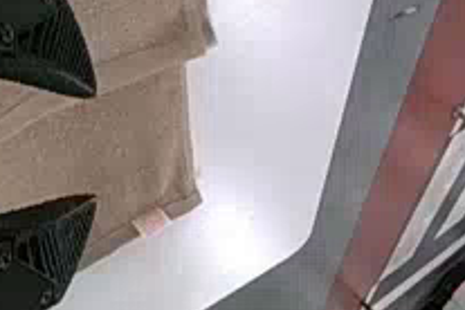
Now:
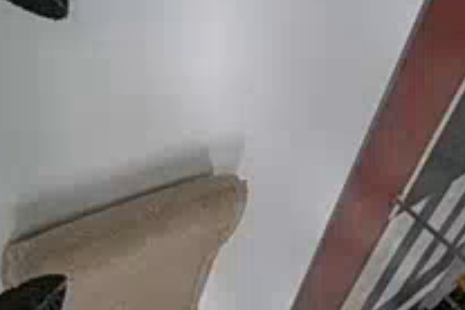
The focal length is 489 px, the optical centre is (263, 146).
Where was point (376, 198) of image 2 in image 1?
[435, 113]
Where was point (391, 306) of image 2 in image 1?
[456, 233]
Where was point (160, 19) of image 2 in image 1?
out of view
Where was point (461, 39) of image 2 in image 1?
out of view
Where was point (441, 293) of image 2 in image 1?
out of view
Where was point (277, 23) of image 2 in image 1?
out of view
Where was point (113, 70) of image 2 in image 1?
out of view
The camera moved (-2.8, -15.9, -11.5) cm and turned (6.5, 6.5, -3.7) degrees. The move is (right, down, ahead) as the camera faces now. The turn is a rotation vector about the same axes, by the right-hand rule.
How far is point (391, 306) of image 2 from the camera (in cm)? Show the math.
Match in image 1: (456, 233)
Lens distortion: small
With the camera's turn undone = (456, 233) rotated by (-6.5, -6.5, 3.7) degrees = (391, 298)
Disparity in y = 298 − 306 = -8 px, too small to triangulate
Estimated depth ≈ 642.9 cm
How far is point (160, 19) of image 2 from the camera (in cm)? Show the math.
Match in image 1: out of view, so can't triangulate
Estimated depth ≈ 27.4 cm
